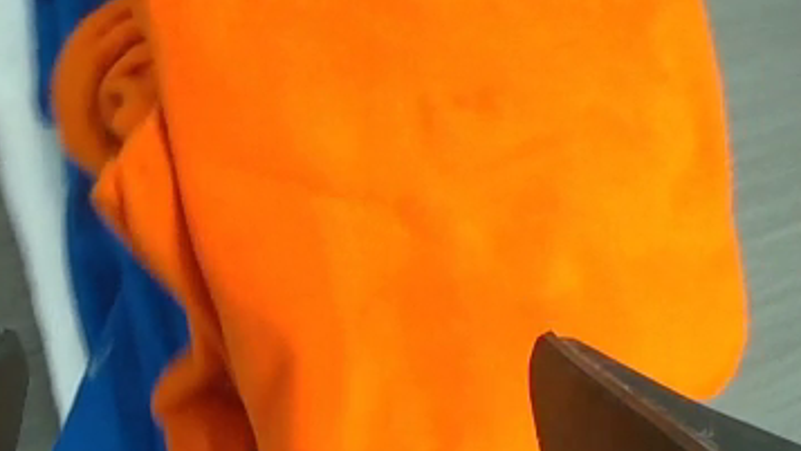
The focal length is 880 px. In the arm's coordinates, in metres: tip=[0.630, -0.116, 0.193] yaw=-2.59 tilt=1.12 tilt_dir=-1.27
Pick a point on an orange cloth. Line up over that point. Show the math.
Orange cloth: pixel (391, 108)
Where the gripper would land: (123, 364)
Gap right in the picture ~ 0.048 m
Gap up in the picture ~ 0.059 m
Picture right, in the arm's axes = (cos(yaw), sin(yaw)) = (cos(-2.59), sin(-2.59)) = (-0.852, -0.524)
Picture up, in the arm's axes = (-sin(yaw), cos(yaw)) = (0.524, -0.852)
Move = gap right * picture right + gap up * picture up = 0.048 * (-0.852, -0.524) + 0.059 * (0.524, -0.852) = (-0.010, -0.075) m
New position = tip + move = (0.630, -0.116) + (-0.010, -0.075) = (0.620, -0.191) m
Length of the move = sqrt((-0.010)**2 + (-0.075)**2) = 0.076 m
Lined up before moving (within 0.02 m)? 0.076 >= 0.02, so no
